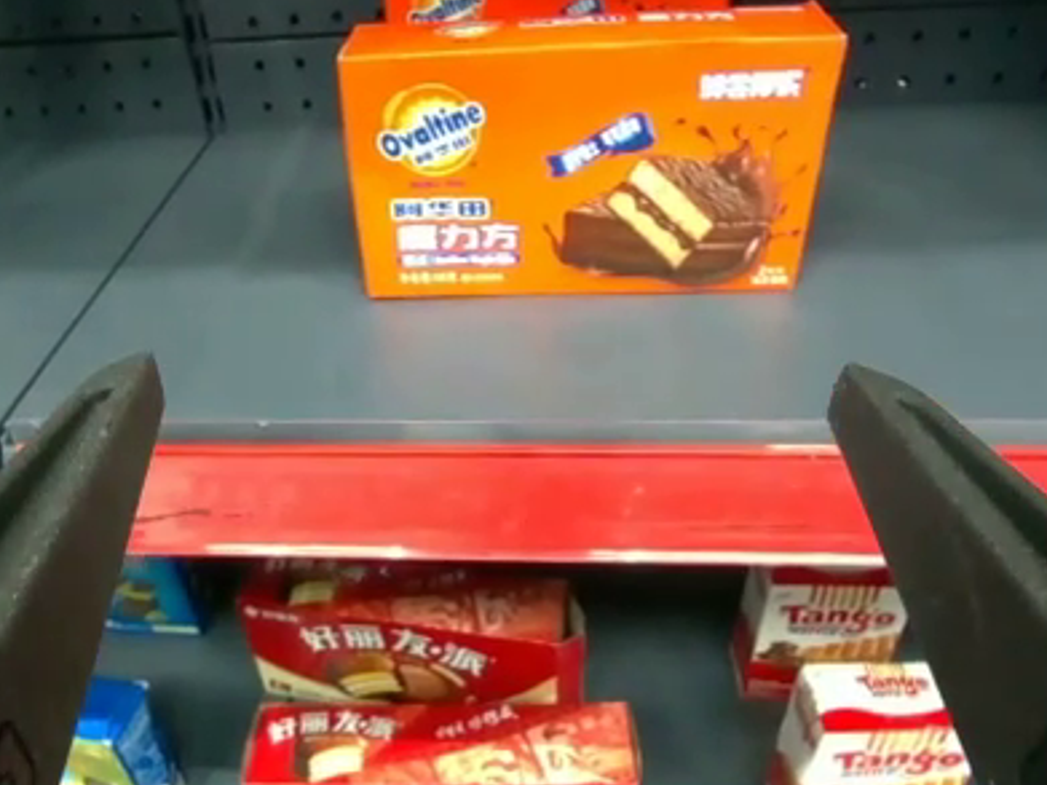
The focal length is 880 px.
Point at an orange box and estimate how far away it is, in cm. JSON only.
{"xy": [585, 148], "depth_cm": 32.8}
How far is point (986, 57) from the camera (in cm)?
50.2
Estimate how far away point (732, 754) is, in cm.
61.9
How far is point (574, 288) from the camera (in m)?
0.36
